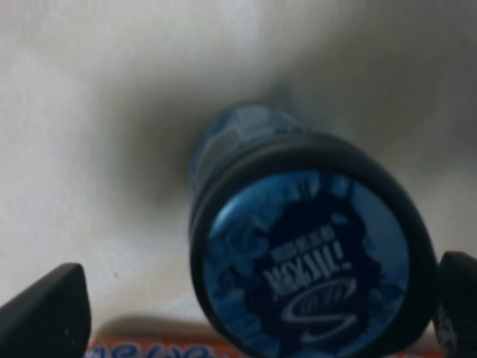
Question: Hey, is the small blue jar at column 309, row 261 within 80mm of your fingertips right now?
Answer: yes

